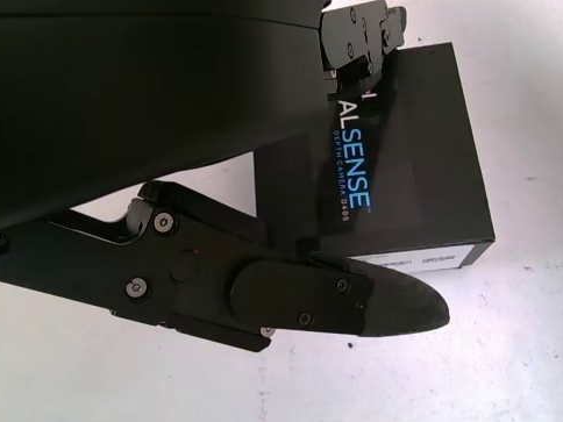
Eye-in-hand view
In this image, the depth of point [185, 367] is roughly 24 cm.
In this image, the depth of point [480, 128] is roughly 26 cm.
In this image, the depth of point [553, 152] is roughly 25 cm.
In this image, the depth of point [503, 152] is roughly 26 cm.
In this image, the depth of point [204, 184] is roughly 26 cm.
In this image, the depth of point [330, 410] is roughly 22 cm.
